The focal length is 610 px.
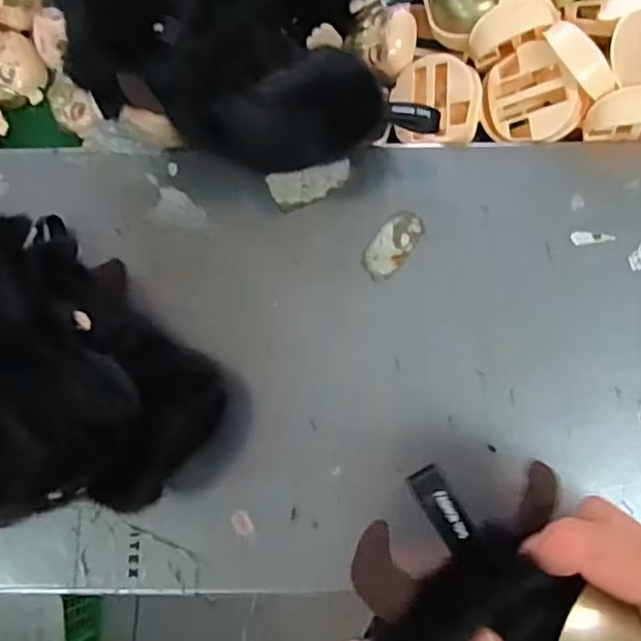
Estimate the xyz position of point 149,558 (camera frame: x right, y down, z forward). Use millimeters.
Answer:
(-82, 117, 322)

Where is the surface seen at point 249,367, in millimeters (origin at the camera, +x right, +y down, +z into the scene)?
(-36, 25, 335)

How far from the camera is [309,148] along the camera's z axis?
12.81 inches

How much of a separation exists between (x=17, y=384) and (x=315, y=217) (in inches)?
6.56

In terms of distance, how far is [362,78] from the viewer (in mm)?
314

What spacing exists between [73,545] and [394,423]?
171 millimetres

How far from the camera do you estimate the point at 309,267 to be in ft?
1.122

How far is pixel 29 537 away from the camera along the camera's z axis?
33.6cm

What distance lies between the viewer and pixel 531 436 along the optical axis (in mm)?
305

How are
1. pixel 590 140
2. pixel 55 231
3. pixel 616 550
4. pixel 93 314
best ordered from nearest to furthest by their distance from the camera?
pixel 616 550 < pixel 93 314 < pixel 590 140 < pixel 55 231

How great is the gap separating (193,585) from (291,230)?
0.189 metres

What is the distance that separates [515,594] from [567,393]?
14.8 cm

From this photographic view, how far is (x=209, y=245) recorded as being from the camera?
0.355m

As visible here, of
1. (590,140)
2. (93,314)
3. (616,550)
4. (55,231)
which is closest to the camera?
(616,550)

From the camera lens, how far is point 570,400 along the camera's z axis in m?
0.306

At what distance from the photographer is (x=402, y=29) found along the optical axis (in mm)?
359

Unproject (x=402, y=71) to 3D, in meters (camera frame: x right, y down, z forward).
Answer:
(0.050, -0.150, 0.361)

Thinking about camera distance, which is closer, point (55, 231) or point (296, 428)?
point (296, 428)

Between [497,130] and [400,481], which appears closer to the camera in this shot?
[400,481]

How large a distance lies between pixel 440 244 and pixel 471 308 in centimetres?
4.0

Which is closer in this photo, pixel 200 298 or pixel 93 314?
pixel 93 314

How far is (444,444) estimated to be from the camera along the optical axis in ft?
1.015

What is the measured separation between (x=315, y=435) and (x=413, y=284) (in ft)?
0.312
